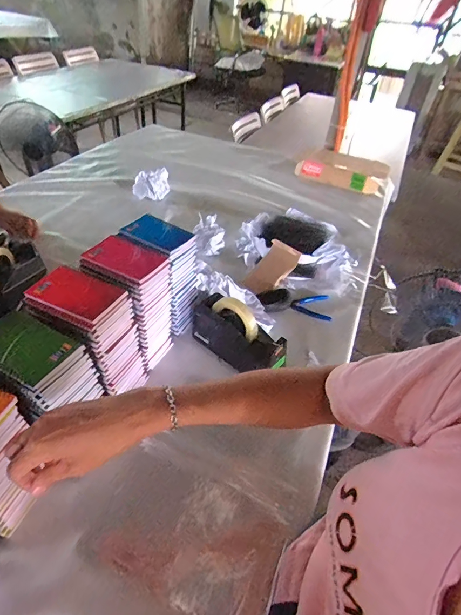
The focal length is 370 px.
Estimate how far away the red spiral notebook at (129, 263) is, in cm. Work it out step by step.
Edge pixels: (96, 244), (167, 273)
True size ≈ 13.6 cm
Size in pixels = √((167 - 96)² + (273 - 244)²) = 77 px
Distance = focal length × true size / size in pixels = 370 × 13.6 / 77 = 65.4 cm
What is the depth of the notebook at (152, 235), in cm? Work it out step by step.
Edge pixels: (119, 232), (194, 237)
True size ≈ 15.2 cm
Size in pixels = √((194 - 119)² + (237 - 232)²) = 75 px
Distance = focal length × true size / size in pixels = 370 × 15.2 / 75 = 75.0 cm
